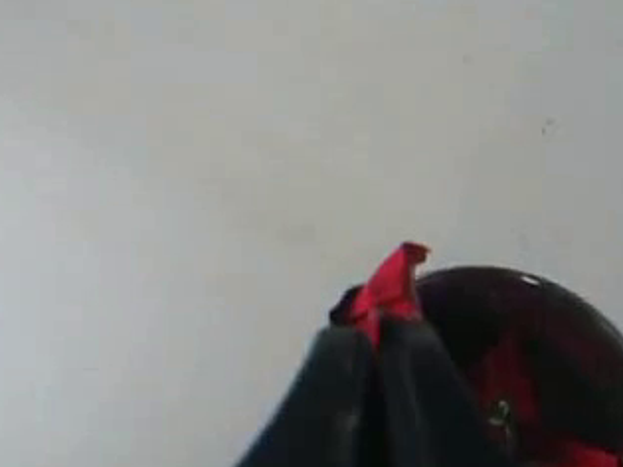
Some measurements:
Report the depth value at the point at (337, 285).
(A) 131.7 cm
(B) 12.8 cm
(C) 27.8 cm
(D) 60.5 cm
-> C
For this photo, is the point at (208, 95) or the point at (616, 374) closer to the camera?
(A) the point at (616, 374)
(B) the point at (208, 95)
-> A
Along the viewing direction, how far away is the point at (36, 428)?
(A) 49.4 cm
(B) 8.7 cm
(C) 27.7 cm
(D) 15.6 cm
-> C
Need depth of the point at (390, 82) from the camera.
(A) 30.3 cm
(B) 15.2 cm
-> A
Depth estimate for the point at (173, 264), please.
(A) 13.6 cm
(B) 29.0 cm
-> B
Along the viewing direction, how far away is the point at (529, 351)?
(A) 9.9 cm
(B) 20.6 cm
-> B
